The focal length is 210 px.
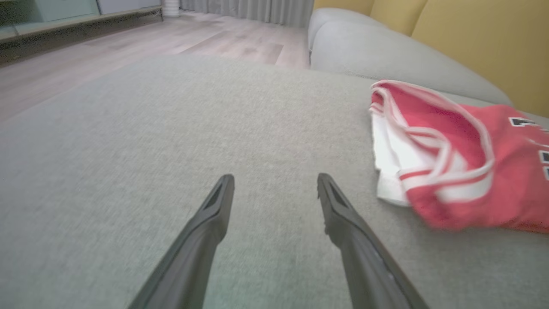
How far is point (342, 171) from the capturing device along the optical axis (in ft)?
0.610

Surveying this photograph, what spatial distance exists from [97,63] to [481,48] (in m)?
1.986

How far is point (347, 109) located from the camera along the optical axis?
0.875 ft

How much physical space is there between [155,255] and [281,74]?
1.032ft

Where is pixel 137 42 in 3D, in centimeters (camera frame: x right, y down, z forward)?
(-111.6, -98.7, 165.8)

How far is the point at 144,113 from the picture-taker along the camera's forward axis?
22.6cm

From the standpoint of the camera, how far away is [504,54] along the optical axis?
26.70 inches

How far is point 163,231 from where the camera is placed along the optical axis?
5.46 inches

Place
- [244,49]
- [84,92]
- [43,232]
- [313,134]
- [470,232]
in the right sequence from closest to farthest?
1. [43,232]
2. [470,232]
3. [313,134]
4. [84,92]
5. [244,49]

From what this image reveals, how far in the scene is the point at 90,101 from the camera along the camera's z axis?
0.244 metres

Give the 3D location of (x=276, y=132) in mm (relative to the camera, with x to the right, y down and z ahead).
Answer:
(3, -32, 216)

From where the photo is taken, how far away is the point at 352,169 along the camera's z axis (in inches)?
7.42

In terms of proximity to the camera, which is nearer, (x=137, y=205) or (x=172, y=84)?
(x=137, y=205)

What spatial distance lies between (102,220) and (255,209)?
105 mm

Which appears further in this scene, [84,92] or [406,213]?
[84,92]

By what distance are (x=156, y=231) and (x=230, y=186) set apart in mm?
79

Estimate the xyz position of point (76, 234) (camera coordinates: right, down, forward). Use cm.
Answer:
(-12.9, 4.7, 13.1)

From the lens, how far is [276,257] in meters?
0.134

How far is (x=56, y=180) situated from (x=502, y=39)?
3.979 feet

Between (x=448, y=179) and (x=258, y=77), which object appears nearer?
(x=448, y=179)

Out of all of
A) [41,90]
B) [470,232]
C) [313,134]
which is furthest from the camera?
[41,90]

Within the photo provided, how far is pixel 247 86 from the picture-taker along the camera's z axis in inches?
11.52

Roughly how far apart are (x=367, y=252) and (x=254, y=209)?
9.9cm
